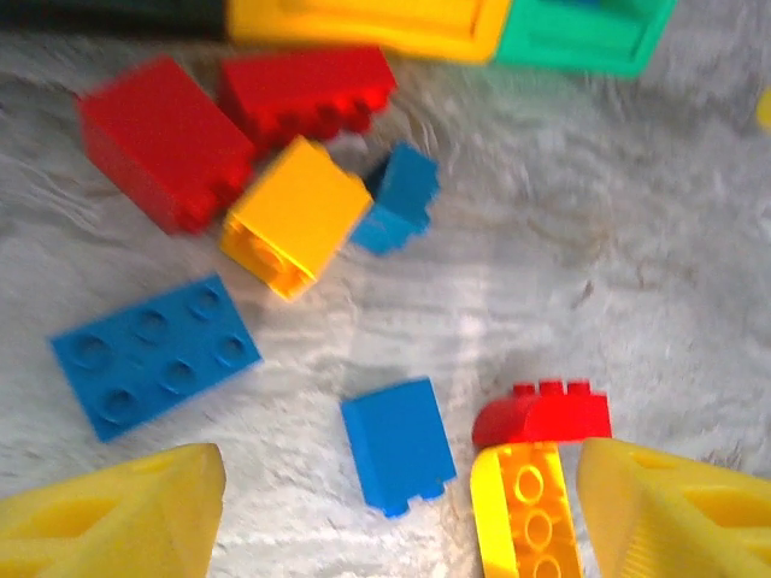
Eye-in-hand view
Input: A curtain drawn sideways across the camera's view hides the blue lego at pixel (133, 364) sooner than the orange lego at pixel (525, 532). Was it drawn from the left or right?
A: left
B: right
Output: A
Input: Reading the image from its top edge downward, does the long red lego at pixel (159, 137) come after the blue lego at pixel (133, 364)?
A: yes
B: no
Output: B
Input: If a tool sweeps the blue lego at pixel (133, 364) rightward in the camera image, does the blue lego at pixel (133, 364) get closer to the orange lego at pixel (525, 532)?
A: no
B: yes
Output: B
Input: Does the long red lego at pixel (159, 137) lie within pixel columns 0 to width / 2?
A: yes
B: no
Output: A
